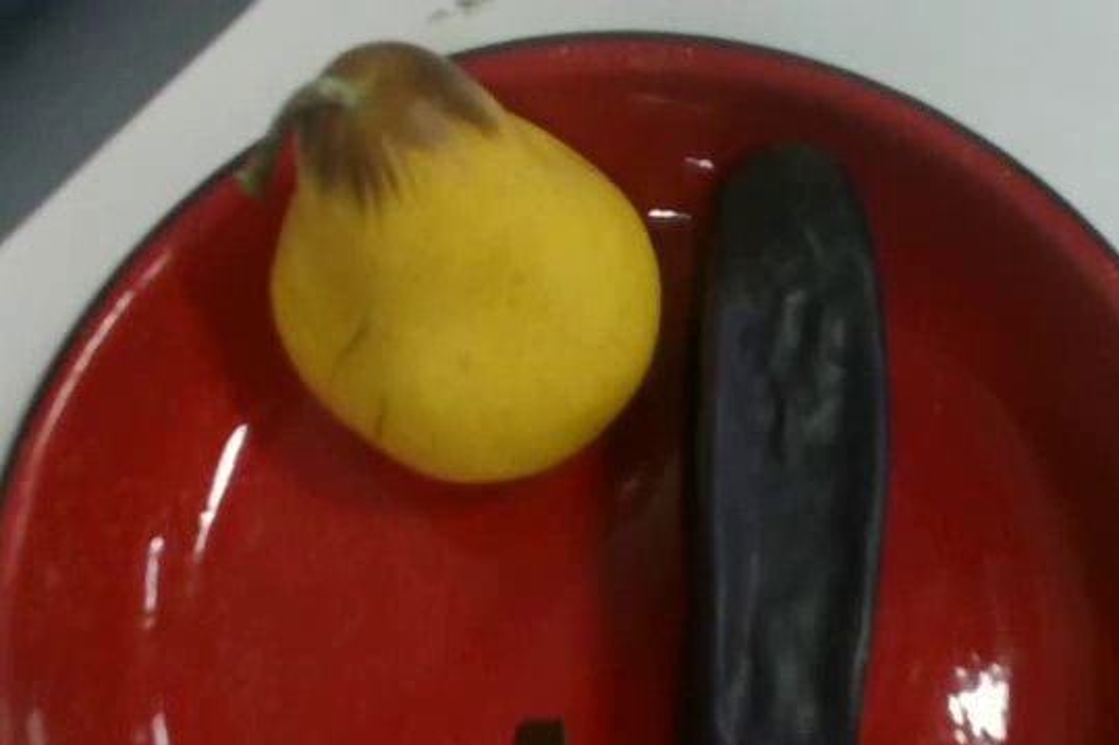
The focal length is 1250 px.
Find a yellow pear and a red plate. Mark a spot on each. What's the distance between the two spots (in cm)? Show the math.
Yellow pear: pixel (468, 291), depth ≈ 22.5 cm
Red plate: pixel (312, 623), depth ≈ 26.3 cm
Difference in the image plane ≈ 7.4 cm
Depth difference = 26.3 - 22.5 = 3.8 cm
Distance = sqrt(difference in the image plane^2 + depth difference^2) = sqrt(7.4^2 + 3.8^2) = 8.3 cm
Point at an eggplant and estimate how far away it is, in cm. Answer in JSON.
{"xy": [789, 478], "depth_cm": 23.2}
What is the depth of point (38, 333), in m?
0.280
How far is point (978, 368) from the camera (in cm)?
27.6
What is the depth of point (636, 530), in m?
0.269
